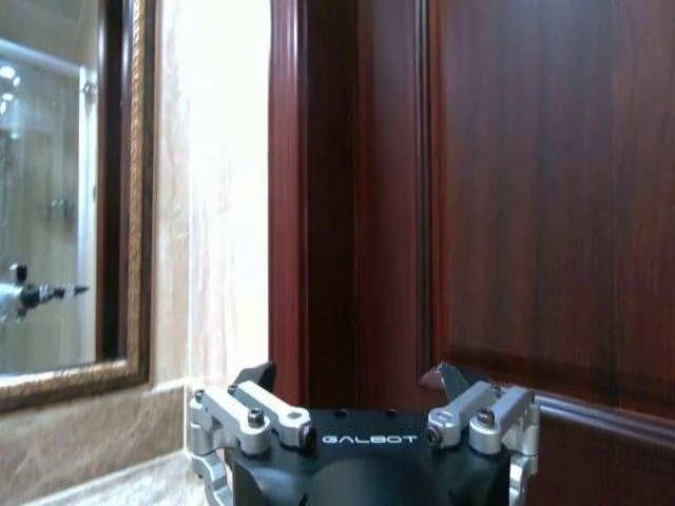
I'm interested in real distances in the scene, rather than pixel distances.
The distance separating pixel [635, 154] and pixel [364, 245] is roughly 34 cm.
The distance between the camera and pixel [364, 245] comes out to 55 cm.
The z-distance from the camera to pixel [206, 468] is 14 cm.
